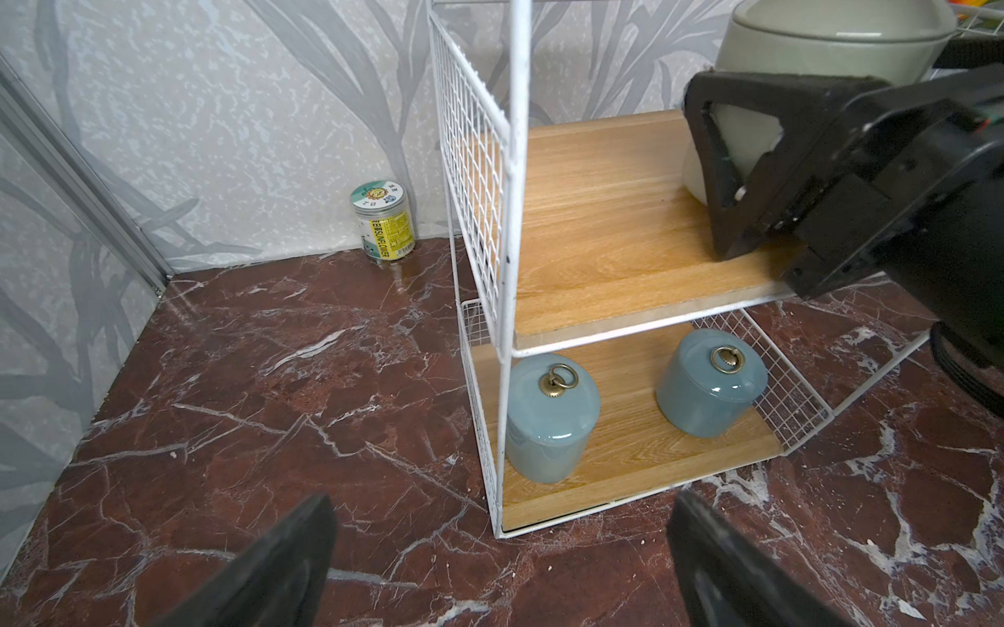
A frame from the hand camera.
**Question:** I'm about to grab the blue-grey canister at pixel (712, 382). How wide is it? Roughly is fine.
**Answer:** approximately 10 cm

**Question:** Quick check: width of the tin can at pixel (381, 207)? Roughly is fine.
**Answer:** approximately 7 cm

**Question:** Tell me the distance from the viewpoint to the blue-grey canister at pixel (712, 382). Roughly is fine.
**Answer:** approximately 31 cm

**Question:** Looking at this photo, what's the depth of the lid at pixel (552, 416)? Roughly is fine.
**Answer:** approximately 27 cm

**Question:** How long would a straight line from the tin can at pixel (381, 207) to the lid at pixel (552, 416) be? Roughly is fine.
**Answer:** approximately 37 cm

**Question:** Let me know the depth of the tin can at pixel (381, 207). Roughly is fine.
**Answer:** approximately 50 cm

